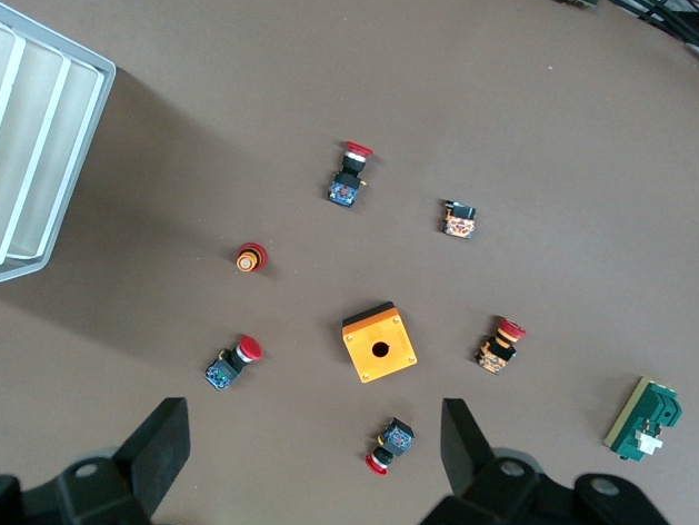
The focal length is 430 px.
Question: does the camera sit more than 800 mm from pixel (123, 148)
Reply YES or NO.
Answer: NO

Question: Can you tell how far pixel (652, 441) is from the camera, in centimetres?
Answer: That's 62.2 cm.

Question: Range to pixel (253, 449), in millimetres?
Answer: Roughly 648 mm from the viewpoint.

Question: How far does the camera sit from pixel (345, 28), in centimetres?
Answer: Pixel (345, 28) sits about 53.9 cm away.

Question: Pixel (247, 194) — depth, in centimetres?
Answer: Estimated at 57.4 cm.

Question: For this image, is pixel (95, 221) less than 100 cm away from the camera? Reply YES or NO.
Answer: YES

